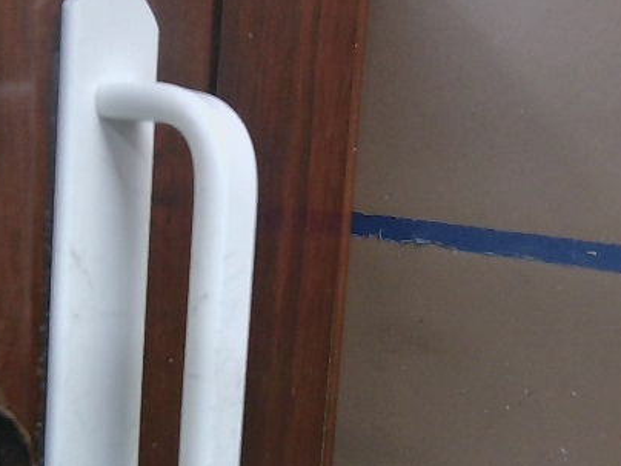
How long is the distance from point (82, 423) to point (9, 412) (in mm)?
18

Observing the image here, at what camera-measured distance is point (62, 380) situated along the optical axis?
0.14 meters

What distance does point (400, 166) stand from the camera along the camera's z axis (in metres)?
0.29

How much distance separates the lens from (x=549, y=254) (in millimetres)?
268

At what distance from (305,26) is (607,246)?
0.433ft

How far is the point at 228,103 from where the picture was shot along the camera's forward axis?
0.20 meters

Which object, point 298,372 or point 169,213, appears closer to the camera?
point 169,213

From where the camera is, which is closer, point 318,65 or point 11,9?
point 11,9

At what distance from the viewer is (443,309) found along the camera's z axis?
0.28 metres

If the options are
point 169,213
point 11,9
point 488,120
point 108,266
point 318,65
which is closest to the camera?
point 11,9

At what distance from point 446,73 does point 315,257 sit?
89mm

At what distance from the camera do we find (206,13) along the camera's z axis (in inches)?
7.27

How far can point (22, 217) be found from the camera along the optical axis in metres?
0.13

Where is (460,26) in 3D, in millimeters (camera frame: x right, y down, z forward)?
(57, -79, 280)

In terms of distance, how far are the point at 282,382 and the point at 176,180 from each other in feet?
0.34

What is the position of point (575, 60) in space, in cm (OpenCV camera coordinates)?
(9.5, -6.2, 26.3)

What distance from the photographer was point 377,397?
0.971ft

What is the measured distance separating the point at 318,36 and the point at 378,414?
15.3 centimetres

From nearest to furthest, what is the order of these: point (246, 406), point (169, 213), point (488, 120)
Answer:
1. point (169, 213)
2. point (246, 406)
3. point (488, 120)

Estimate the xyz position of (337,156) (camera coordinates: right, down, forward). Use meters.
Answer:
(0.010, -0.030, 0.279)

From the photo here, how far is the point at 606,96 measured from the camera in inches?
10.21

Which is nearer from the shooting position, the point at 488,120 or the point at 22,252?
the point at 22,252

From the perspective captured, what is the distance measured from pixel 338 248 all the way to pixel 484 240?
5.6cm
